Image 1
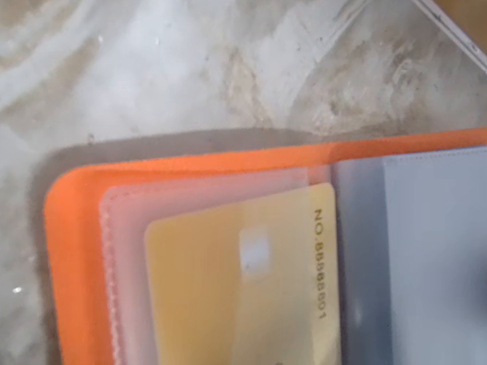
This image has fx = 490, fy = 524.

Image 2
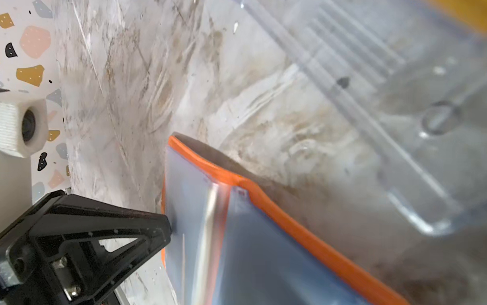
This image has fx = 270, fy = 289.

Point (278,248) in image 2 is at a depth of 10 cm.
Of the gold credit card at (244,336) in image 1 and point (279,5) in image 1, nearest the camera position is the gold credit card at (244,336) in image 1.
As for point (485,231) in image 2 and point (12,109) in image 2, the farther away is point (12,109) in image 2.
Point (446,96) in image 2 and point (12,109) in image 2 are 17 cm apart.
